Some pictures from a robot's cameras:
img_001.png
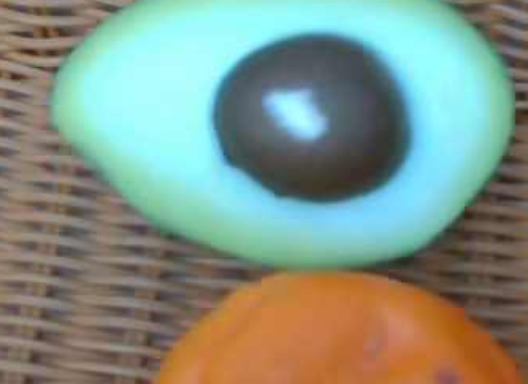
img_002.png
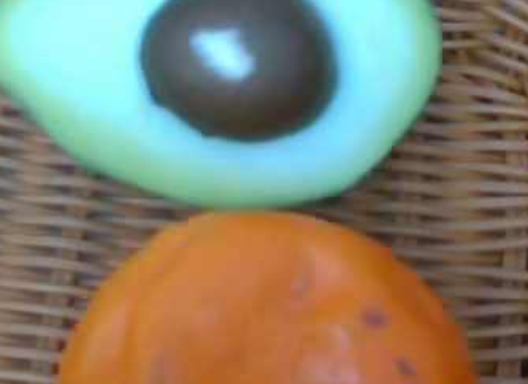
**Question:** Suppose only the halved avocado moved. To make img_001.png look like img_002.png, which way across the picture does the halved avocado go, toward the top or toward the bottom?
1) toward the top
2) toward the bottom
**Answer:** 1

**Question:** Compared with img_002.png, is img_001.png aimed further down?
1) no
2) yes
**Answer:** 1

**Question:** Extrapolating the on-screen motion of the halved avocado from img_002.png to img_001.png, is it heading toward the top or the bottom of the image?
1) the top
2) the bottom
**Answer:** 2

